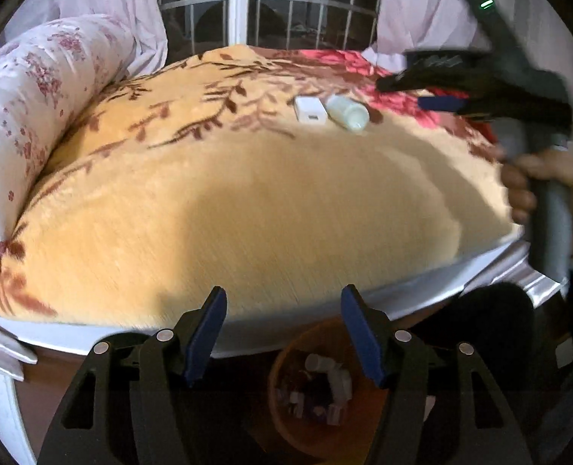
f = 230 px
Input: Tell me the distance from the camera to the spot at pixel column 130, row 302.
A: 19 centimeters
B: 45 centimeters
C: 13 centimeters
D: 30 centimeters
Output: C: 13 centimeters
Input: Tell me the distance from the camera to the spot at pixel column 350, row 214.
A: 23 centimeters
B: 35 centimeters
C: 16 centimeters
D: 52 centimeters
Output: C: 16 centimeters
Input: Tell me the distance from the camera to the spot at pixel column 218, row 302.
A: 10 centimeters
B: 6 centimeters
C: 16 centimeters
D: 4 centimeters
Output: A: 10 centimeters
